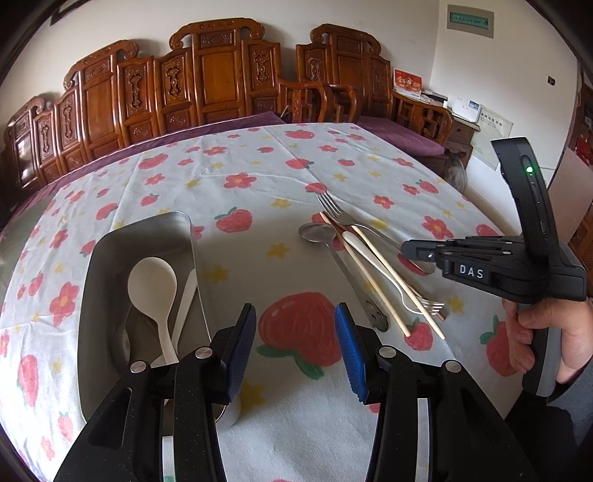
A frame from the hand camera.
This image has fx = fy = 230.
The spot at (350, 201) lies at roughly 338 millimeters from the camera.
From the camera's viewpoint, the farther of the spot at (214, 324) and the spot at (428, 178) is the spot at (428, 178).
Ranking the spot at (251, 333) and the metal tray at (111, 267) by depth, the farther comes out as the metal tray at (111, 267).
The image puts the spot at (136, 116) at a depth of 827 millimeters.
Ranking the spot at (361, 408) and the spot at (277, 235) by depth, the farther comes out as the spot at (277, 235).
